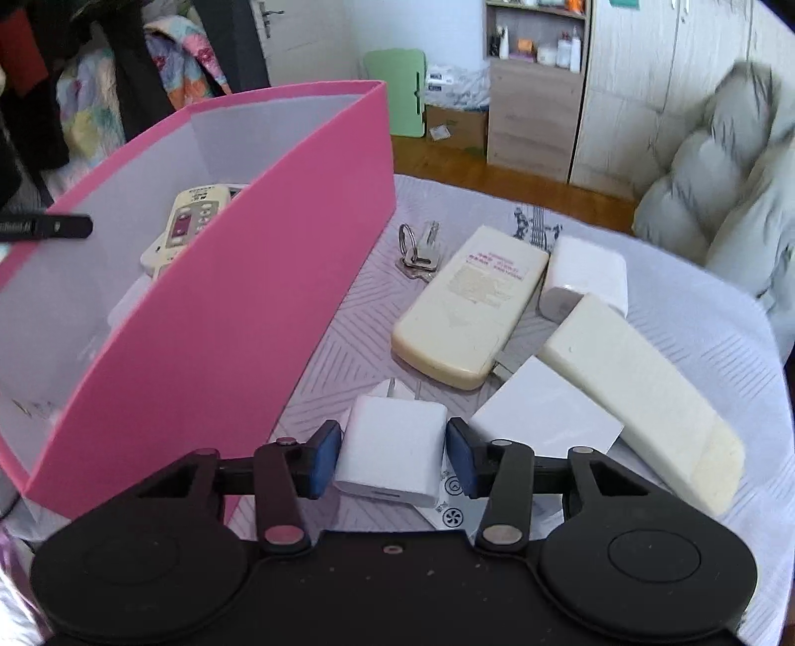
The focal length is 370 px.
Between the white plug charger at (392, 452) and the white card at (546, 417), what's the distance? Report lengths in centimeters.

Estimated: 6.9 centimeters.

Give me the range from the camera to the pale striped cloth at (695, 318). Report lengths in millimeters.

I'd say 206 millimeters.

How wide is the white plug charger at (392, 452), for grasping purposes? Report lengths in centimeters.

Probably around 3.5 centimeters.

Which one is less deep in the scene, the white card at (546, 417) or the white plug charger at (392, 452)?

Closer: the white plug charger

